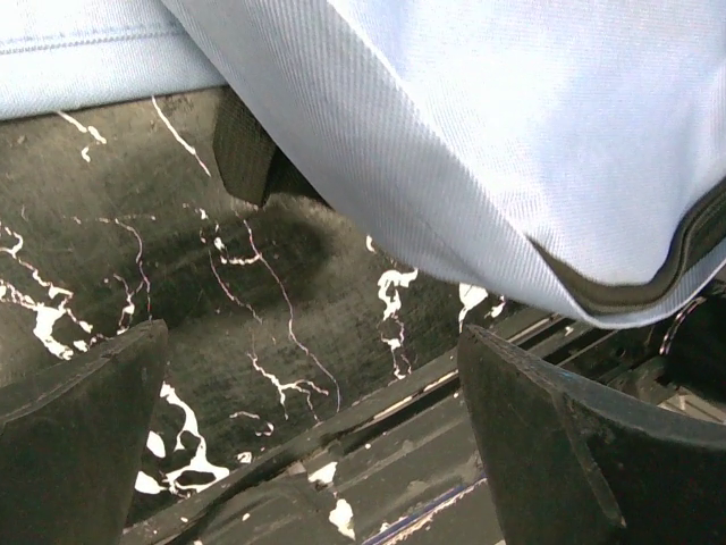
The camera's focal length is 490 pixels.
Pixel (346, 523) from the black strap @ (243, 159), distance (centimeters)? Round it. ~20 centimeters
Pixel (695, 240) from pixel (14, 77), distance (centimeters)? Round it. ~25 centimeters
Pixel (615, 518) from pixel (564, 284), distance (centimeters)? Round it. ~7 centimeters
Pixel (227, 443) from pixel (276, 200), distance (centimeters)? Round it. ~12 centimeters
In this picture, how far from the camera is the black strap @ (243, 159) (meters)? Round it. ~0.18 meters
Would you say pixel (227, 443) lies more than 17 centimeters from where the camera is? Yes
